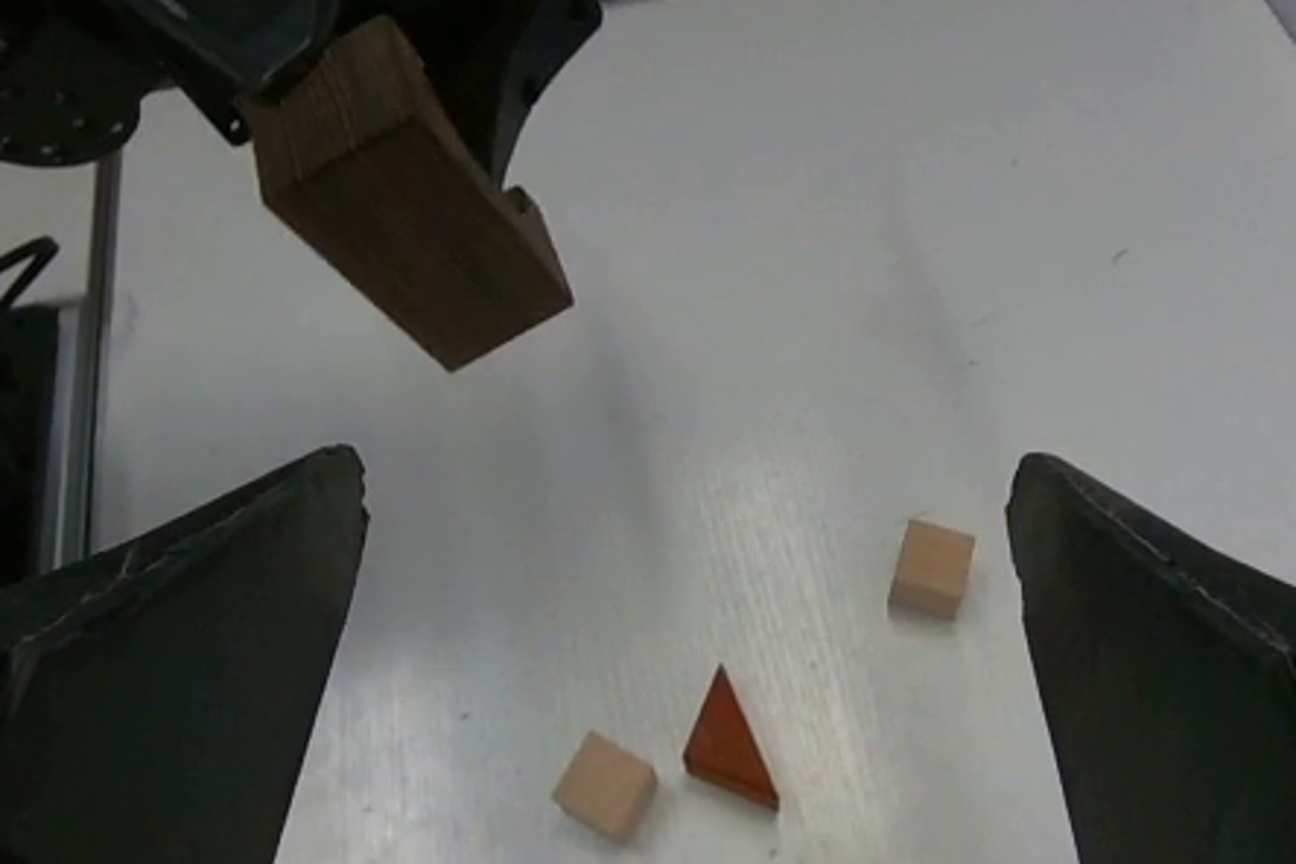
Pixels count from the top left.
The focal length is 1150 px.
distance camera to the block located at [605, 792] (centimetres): 44.9
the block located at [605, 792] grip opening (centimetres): 3.3
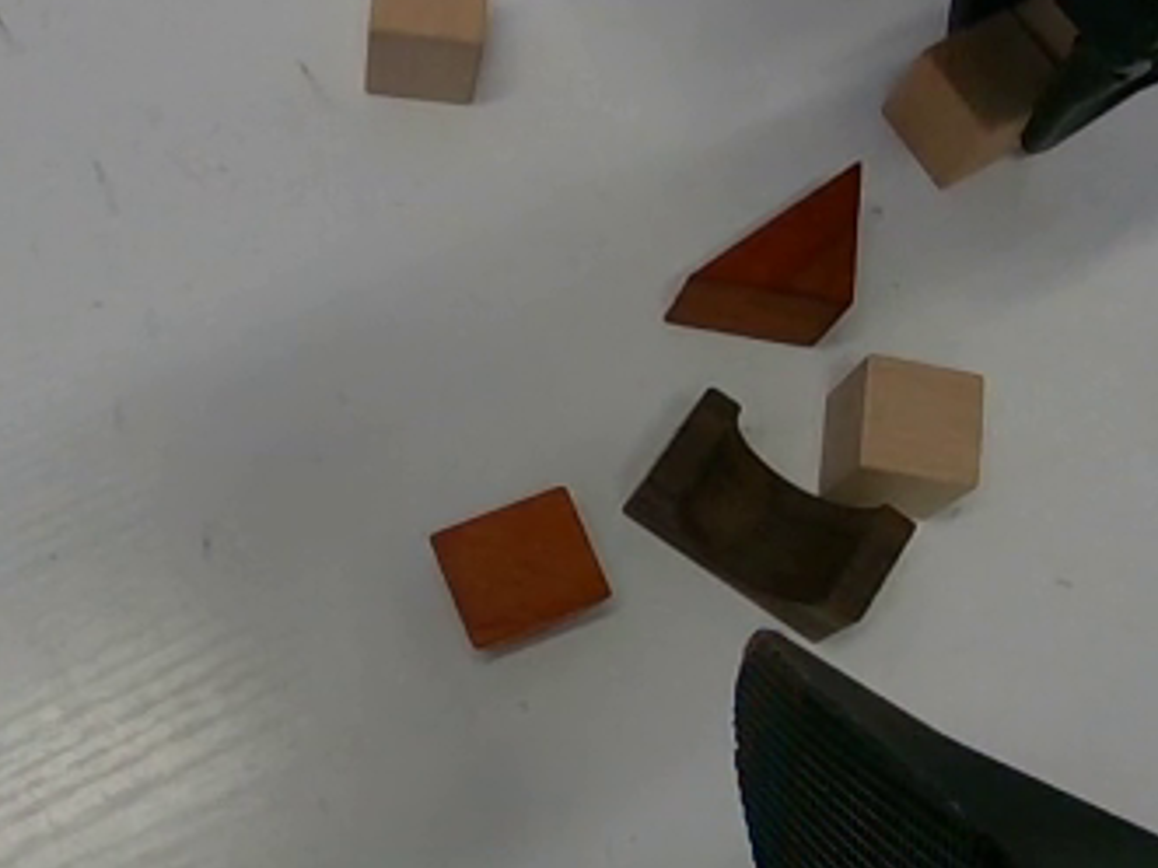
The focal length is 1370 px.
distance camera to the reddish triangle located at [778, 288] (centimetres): 34.1
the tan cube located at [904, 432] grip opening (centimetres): 3.6
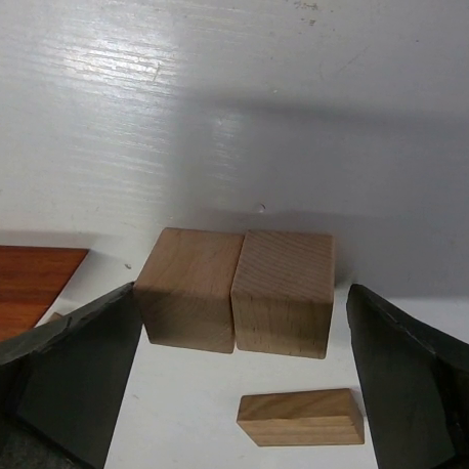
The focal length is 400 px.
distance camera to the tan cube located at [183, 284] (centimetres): 12.2
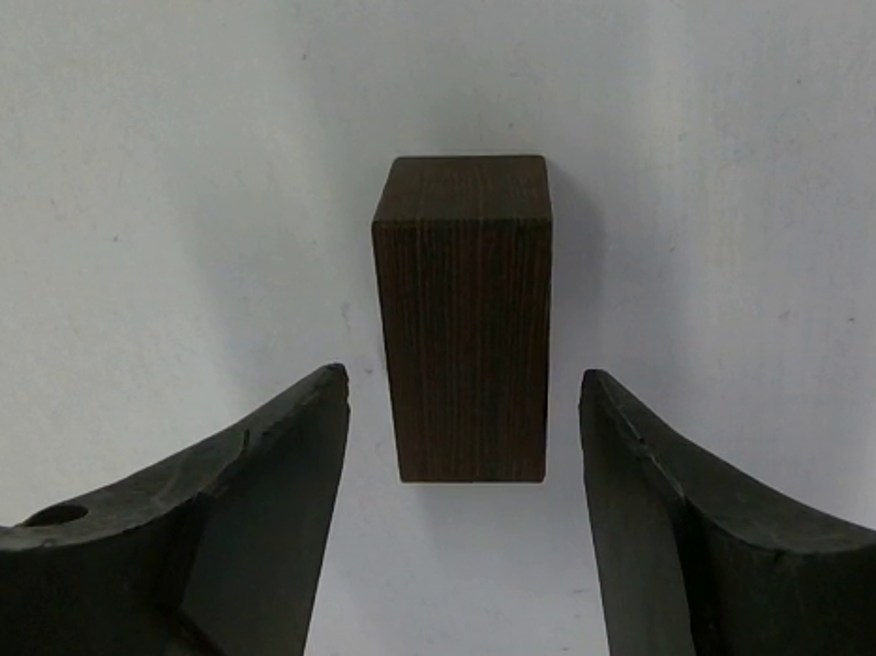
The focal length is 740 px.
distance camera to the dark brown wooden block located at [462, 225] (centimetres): 11.1
